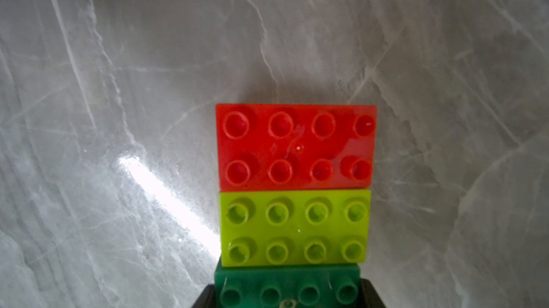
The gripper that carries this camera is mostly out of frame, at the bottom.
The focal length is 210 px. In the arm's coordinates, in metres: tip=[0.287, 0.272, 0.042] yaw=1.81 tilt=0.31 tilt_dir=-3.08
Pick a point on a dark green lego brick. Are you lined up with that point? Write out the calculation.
Dark green lego brick: pixel (274, 301)
Where the gripper would land: (273, 296)
Offset right in the image ≈ 0.000 m
Offset up in the image ≈ 0.004 m
Image right, in the arm's axes = (cos(yaw), sin(yaw)) = (cos(1.81), sin(1.81)) = (-0.237, 0.972)
Image up, in the arm's axes = (-sin(yaw), cos(yaw)) = (-0.972, -0.237)
Move = offset right * image right + offset up * image up = 0.000 * (-0.237, 0.972) + 0.004 * (-0.972, -0.237) = (-0.004, -0.001) m
Target = tip + move = (0.287, 0.272) + (-0.004, -0.001) = (0.283, 0.271) m
Length of the move = sqrt((-0.004)^2 + (-0.001)^2) = 0.004 m
Lined up (within 0.02 m)? 0.004 < 0.02, so yes
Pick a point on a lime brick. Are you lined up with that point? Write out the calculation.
Lime brick: pixel (278, 227)
Where the gripper would land: (273, 296)
Offset right in the image ≈ 0.003 m
Offset up in the image ≈ 0.032 m
Image right, in the arm's axes = (cos(yaw), sin(yaw)) = (cos(1.81), sin(1.81)) = (-0.237, 0.972)
Image up, in the arm's axes = (-sin(yaw), cos(yaw)) = (-0.972, -0.237)
Move = offset right * image right + offset up * image up = 0.003 * (-0.237, 0.972) + 0.032 * (-0.972, -0.237) = (-0.032, -0.005) m
Target = tip + move = (0.287, 0.272) + (-0.032, -0.005) = (0.255, 0.267) m
Length of the move = sqrt((-0.032)^2 + (-0.005)^2) = 0.032 m
Lined up (within 0.02 m)? 0.032 >= 0.02, so no
